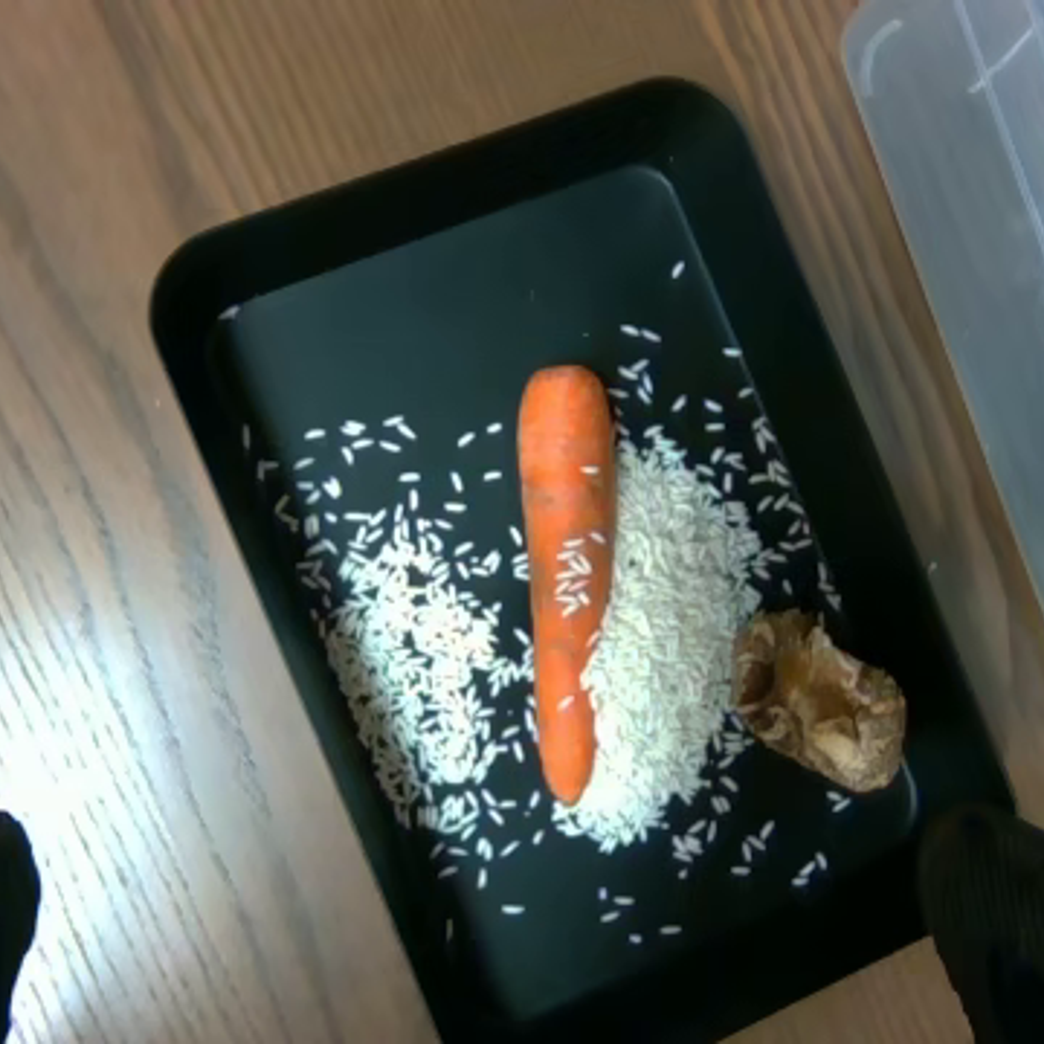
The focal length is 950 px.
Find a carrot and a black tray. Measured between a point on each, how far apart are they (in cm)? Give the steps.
Carrot: at (569, 448), depth ≈ 29.0 cm
Black tray: at (369, 305), depth ≈ 30.8 cm
Gap across the image ≈ 8.0 cm
Depth gap = 30.8 − 29.0 = 1.8 cm
Total distance = √(gap across the image² + depth gap²) = √(8.0² + 1.8²) = 8.2 cm
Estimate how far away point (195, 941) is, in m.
0.29
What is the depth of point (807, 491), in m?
0.32
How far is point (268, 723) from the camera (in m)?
0.30
